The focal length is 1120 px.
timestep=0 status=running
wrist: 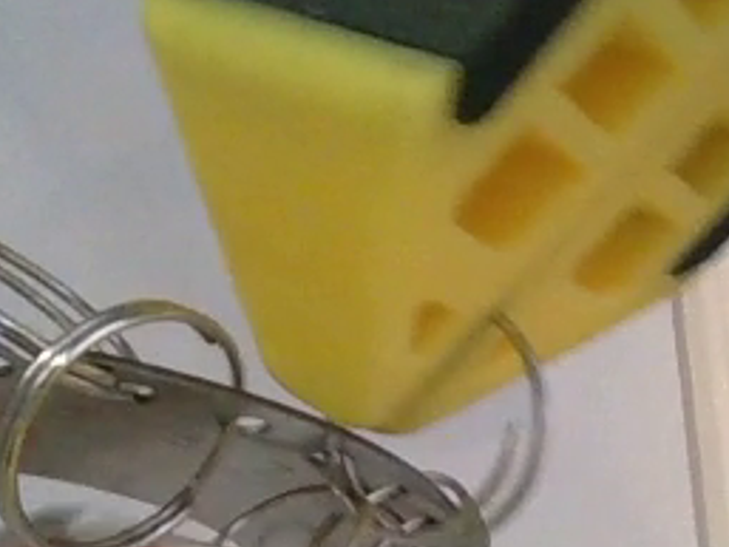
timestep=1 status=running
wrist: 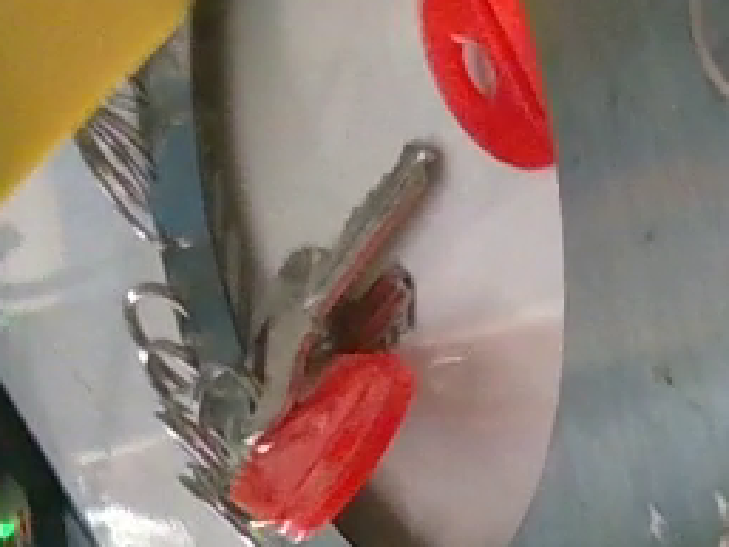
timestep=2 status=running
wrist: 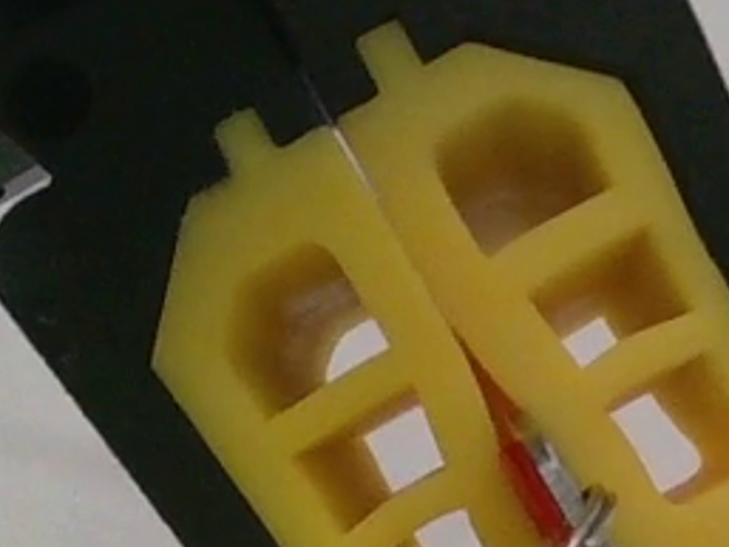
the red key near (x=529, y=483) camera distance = 8.3 cm.
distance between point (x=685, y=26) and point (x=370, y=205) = 2.6 cm.
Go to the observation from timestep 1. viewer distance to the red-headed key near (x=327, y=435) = 12.6 cm.
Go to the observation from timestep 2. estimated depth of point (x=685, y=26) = 7.9 cm.
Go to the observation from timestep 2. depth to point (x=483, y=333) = 8.2 cm.
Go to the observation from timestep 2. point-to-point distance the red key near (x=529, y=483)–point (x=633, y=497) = 0.9 cm.
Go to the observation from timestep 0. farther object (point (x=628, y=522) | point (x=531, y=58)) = Point (x=628, y=522).
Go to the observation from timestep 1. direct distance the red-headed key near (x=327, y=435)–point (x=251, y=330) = 4.0 cm.
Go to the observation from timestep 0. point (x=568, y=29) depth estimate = 8.0 cm.
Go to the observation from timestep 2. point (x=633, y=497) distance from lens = 8.4 cm.
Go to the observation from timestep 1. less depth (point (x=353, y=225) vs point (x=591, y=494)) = Point (x=591, y=494).
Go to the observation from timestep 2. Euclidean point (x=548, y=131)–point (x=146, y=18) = 2.9 cm.
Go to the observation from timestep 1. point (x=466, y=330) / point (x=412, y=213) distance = 1.4 cm.
